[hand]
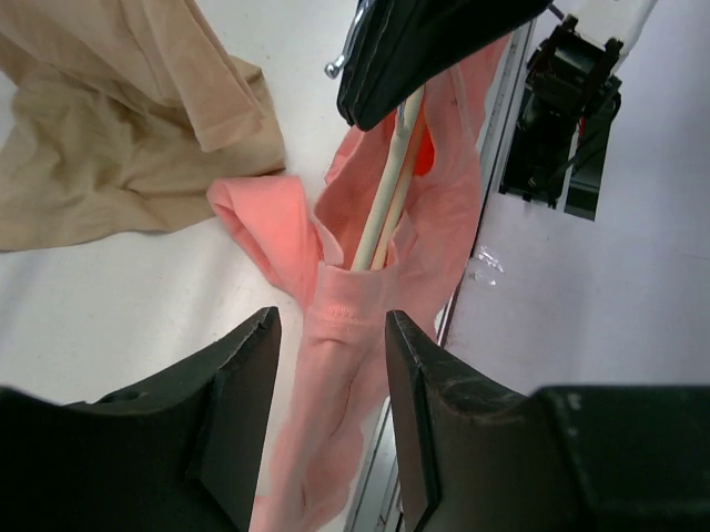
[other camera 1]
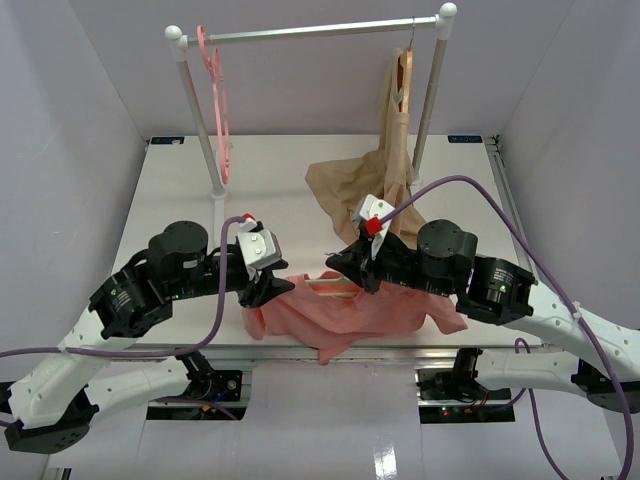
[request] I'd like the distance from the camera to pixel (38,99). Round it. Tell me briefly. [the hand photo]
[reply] Pixel (38,99) sits about 0.59 m away.
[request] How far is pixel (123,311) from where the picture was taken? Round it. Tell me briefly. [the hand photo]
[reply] Roughly 0.50 m from the viewpoint.
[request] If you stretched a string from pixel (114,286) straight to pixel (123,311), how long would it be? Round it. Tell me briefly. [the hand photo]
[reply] About 0.04 m.
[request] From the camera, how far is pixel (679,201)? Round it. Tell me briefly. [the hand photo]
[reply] It's 0.51 m away.
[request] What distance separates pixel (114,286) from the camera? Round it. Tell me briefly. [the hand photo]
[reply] I'd estimate 0.51 m.
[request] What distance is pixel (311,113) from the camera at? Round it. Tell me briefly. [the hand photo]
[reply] The camera is 0.58 m from pixel (311,113).
